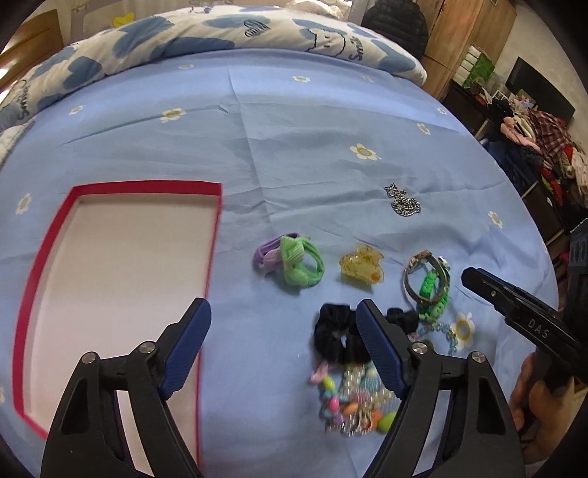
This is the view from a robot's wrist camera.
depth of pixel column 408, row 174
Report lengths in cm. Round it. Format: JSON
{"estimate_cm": 32}
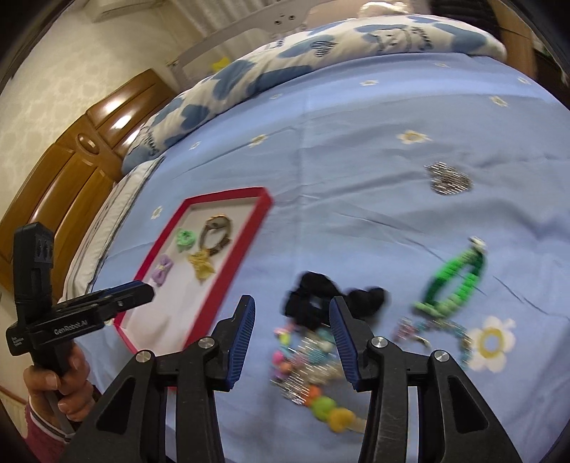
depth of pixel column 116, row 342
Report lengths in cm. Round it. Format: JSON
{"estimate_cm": 27}
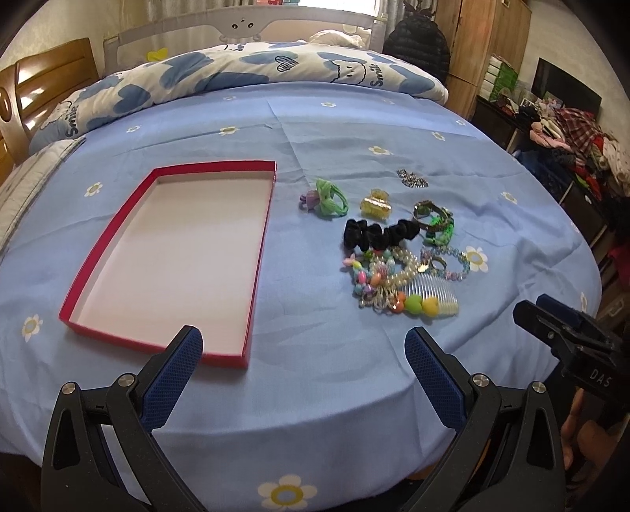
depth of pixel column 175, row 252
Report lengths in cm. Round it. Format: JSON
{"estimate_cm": 25}
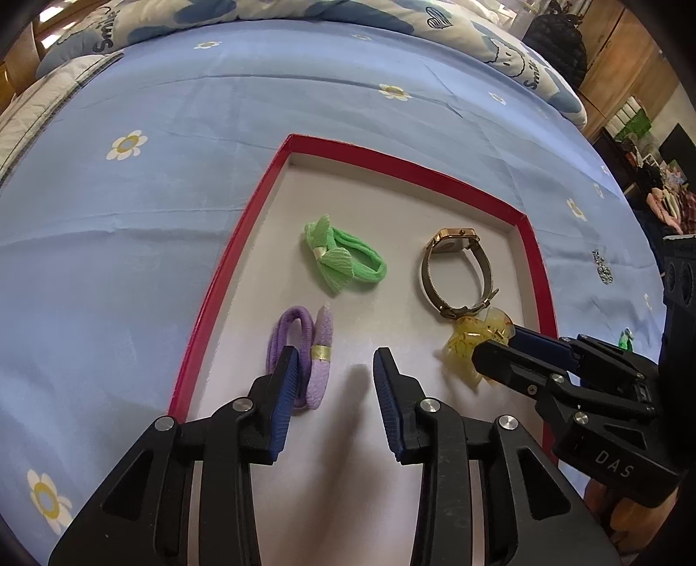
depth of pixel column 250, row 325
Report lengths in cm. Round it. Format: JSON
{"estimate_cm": 13}
